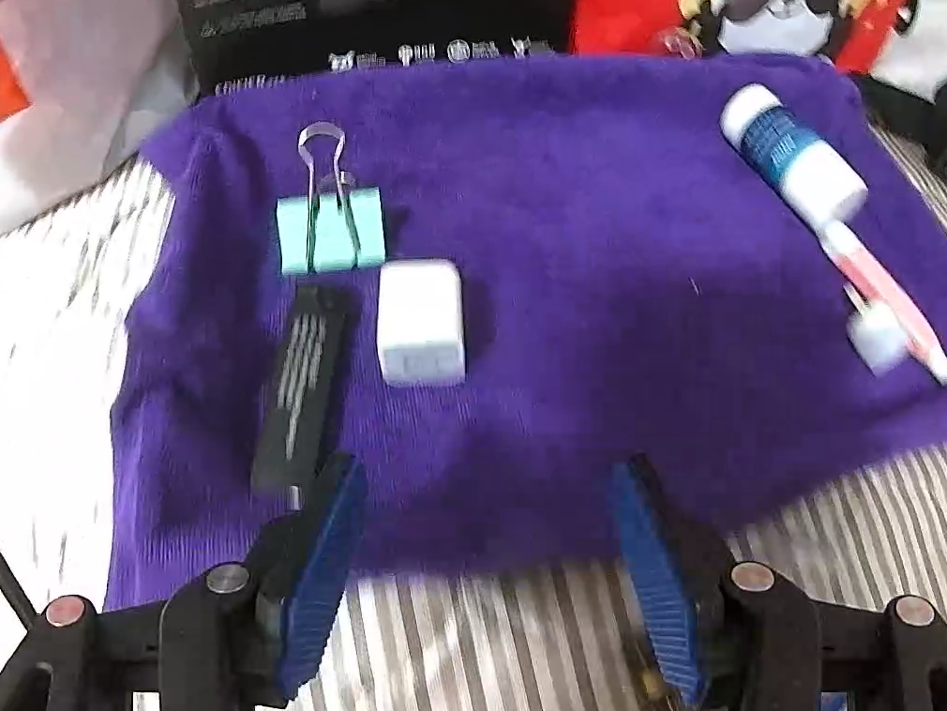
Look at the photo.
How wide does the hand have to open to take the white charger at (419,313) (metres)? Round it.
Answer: I'd put it at 0.03 m.
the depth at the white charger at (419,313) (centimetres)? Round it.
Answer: 18 cm or so.
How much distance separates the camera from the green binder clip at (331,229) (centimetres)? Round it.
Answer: Estimated at 21 cm.
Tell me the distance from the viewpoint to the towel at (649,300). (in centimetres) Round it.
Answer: Approximately 22 cm.
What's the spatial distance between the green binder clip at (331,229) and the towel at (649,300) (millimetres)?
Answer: Straight line: 126 mm.
